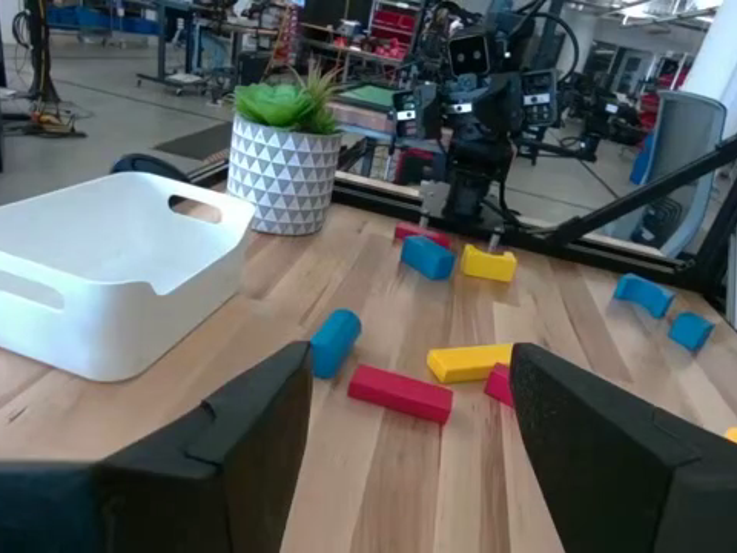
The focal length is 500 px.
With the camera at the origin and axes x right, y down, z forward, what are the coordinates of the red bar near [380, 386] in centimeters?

(0.4, 7.7, 36.7)

